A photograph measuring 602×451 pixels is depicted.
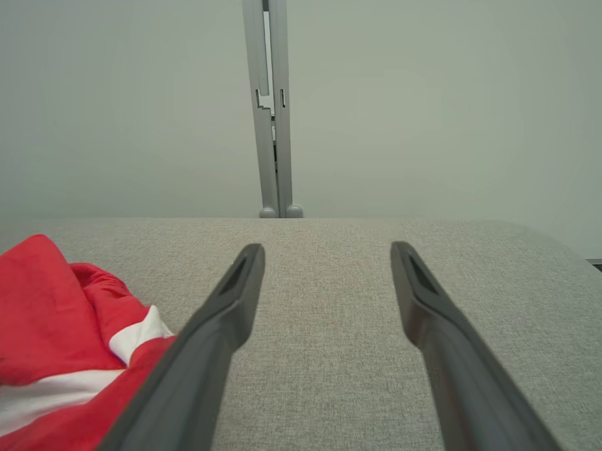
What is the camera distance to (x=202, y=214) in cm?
72.8

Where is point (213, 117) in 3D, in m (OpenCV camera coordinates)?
(-0.168, -0.209, 0.627)

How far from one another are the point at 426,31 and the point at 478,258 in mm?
428

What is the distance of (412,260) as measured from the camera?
99mm

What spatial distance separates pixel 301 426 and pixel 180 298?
15.4 cm

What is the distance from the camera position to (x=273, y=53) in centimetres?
58.0

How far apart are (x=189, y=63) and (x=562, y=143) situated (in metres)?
0.76

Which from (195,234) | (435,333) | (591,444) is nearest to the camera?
(435,333)

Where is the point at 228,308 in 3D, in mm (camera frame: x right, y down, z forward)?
(-18, 21, 82)

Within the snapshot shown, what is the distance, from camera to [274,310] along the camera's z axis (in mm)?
271

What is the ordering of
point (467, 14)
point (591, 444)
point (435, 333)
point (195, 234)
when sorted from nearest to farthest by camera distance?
point (435, 333) < point (591, 444) < point (195, 234) < point (467, 14)

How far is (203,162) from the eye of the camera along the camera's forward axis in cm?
67.1

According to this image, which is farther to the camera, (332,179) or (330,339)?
(332,179)

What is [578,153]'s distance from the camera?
64.1cm

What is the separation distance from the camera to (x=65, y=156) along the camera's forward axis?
2.171 feet

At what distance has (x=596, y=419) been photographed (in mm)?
187

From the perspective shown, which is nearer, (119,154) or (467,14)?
(467,14)

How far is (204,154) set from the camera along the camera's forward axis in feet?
2.18

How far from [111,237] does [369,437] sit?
351mm

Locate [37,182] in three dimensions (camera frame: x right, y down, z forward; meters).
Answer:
(-0.559, -0.093, 0.688)

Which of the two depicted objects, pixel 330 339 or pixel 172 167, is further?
pixel 172 167

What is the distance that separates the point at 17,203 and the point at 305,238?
715mm

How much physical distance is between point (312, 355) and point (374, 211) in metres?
0.54
